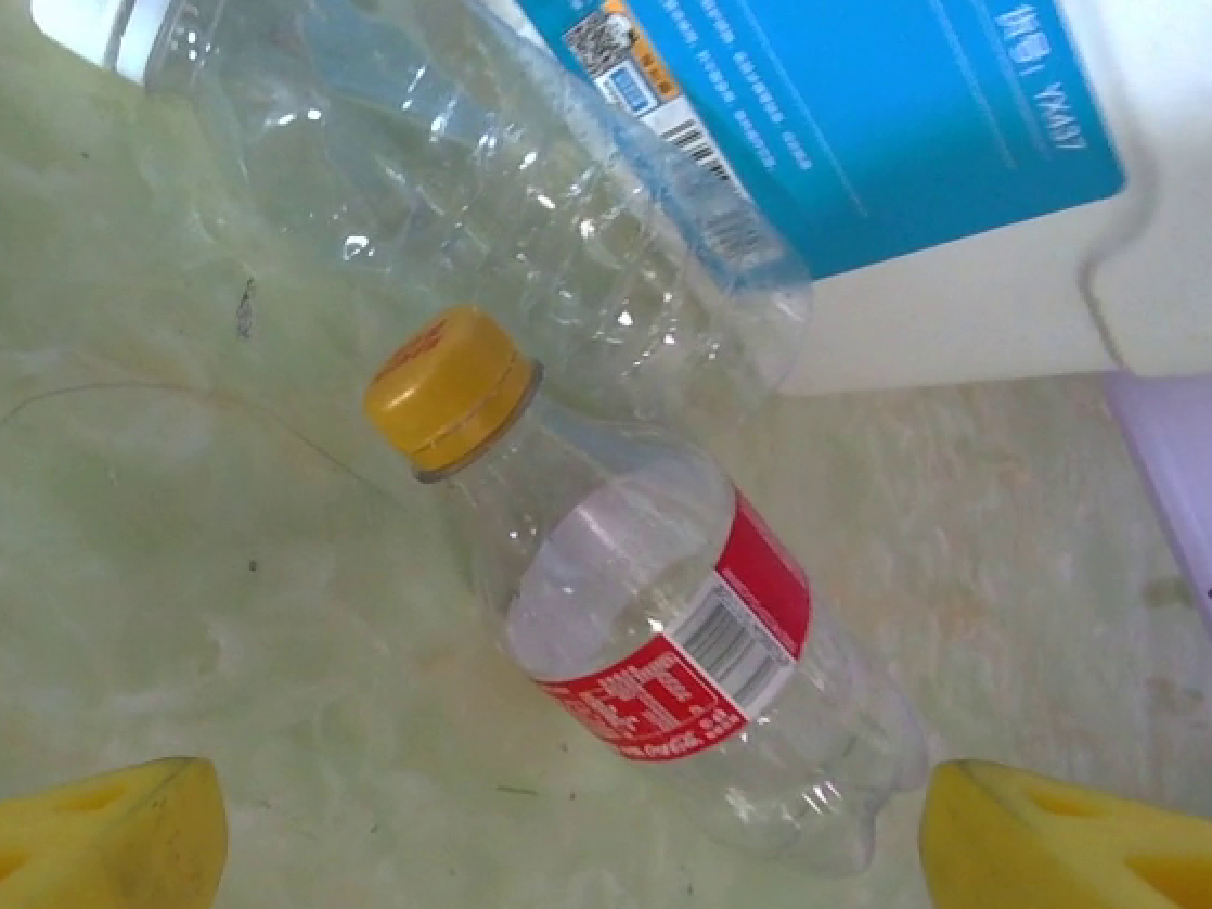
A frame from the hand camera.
If the orange cap @ (458,382) stays put, which way does the blue label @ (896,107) go to reach it, right or left? left
In terms of the image's left and right, which way does the bottle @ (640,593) go to reach the blue label? right
Down or up in the picture: which way must the orange cap @ (458,382) go to end up at the bottle? down
Judging by the image, which way, down or up, should the orange cap @ (458,382) go to reach the white cap @ (100,9)? up
In the wrist camera image, does the orange cap @ (458,382) need to be moved right or left to be at the white cap @ (100,9)? left
Is the orange cap @ (458,382) narrow enough to grasp if the fingers open to 72 mm? (Y/N) Y
To put the blue label at the bottle, which way in the frame must it move? Answer with up or down. down
